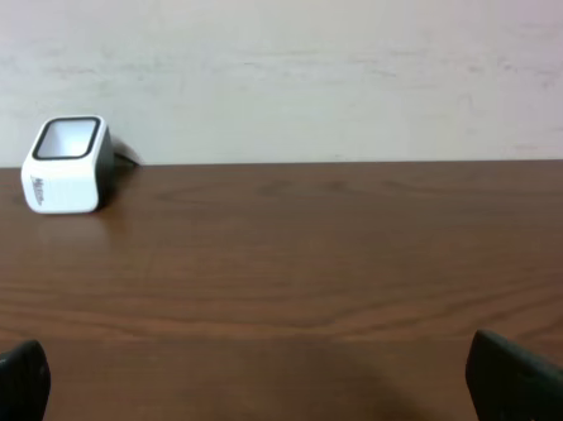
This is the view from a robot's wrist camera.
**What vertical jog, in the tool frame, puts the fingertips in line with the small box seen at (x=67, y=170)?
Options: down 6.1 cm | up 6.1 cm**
down 6.1 cm

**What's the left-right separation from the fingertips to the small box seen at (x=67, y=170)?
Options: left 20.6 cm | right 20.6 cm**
left 20.6 cm

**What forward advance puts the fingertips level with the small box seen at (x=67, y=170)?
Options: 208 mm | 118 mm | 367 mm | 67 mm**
367 mm

